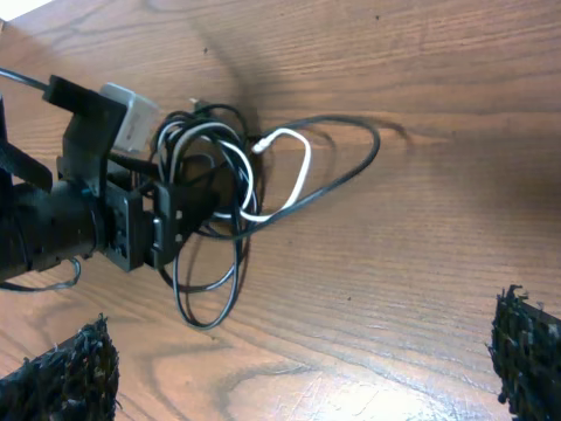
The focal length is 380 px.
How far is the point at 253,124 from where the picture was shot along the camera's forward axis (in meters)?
0.38

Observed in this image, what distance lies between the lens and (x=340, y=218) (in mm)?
307

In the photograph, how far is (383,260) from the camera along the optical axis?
0.918 feet

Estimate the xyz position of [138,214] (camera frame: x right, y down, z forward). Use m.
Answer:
(-0.101, 0.003, 0.272)

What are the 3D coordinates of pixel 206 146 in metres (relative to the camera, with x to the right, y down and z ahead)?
(-0.075, -0.065, 0.388)

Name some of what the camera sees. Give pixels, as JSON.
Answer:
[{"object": "cables", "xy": [227, 188]}]

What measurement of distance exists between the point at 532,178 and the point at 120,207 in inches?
10.98

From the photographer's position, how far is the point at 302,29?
38.4cm

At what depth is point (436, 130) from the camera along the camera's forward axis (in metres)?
0.28

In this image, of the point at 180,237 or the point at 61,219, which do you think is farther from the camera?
the point at 180,237

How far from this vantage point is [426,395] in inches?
9.54

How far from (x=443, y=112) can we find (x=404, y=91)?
1.51 inches

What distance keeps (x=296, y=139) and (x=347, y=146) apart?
5.3cm

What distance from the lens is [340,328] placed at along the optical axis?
0.28m

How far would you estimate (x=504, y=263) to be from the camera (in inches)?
9.40

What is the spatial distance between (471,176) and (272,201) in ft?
0.54

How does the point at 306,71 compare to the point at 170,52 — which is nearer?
the point at 306,71

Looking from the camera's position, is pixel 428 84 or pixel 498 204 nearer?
pixel 498 204
